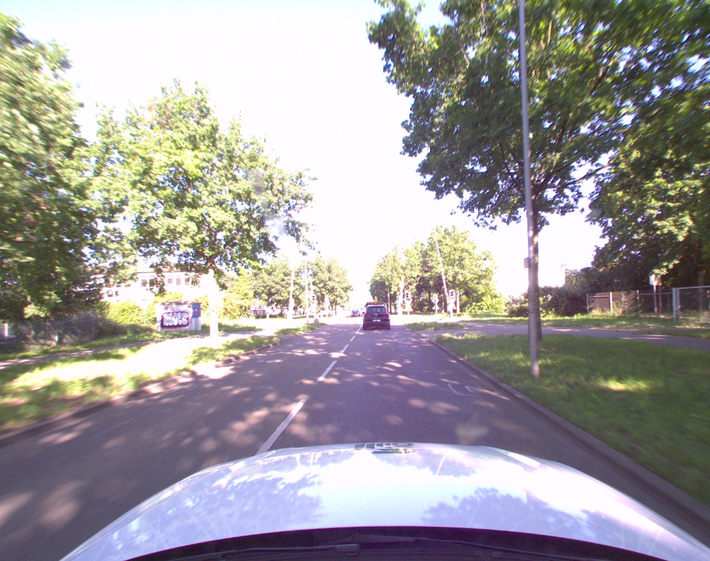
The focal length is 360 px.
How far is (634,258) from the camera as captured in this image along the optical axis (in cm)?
2715

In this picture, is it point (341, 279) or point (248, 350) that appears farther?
point (341, 279)

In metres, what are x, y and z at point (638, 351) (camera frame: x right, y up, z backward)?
(6.82, -1.68, -8.22)

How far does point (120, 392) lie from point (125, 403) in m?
0.37

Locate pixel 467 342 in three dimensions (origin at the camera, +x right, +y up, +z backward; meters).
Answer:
(4.01, -2.19, -12.60)

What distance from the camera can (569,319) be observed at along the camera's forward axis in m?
23.1

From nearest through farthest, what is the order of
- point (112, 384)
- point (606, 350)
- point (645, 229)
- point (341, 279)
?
point (112, 384) → point (606, 350) → point (645, 229) → point (341, 279)

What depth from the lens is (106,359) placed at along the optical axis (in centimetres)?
1240

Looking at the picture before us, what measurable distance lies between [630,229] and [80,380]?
2883 centimetres

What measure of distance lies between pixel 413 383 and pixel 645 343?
7120 mm

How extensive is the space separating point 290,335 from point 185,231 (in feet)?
31.4

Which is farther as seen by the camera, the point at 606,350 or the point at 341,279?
the point at 341,279

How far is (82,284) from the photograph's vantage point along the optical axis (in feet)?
86.4

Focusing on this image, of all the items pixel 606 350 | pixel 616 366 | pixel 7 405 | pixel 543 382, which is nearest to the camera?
pixel 543 382

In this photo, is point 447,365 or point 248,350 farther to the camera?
point 248,350

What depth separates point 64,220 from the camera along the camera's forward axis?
12610 mm

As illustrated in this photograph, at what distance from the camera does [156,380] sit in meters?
8.50

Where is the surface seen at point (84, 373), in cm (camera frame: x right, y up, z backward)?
(-666, -231, -935)

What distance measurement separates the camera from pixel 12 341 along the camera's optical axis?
19.7 meters

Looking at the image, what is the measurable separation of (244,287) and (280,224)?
36.0 m

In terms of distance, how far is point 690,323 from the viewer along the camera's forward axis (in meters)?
16.1

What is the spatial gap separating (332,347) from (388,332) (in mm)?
7547

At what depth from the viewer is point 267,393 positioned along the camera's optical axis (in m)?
6.86
